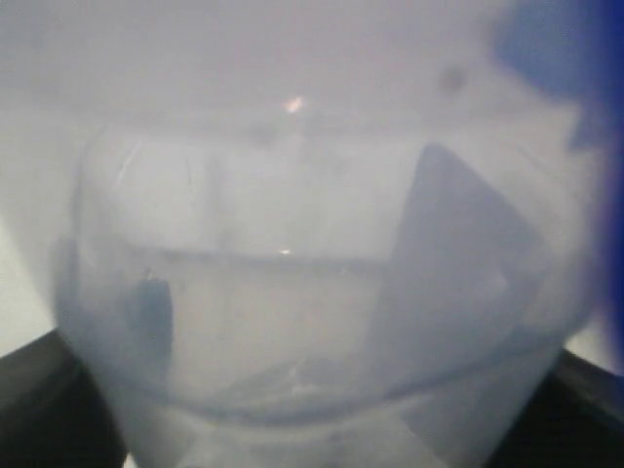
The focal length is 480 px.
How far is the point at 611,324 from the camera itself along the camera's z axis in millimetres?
205

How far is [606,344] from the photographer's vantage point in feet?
0.647

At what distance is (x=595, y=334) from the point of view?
20.1 cm

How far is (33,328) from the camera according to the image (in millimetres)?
205
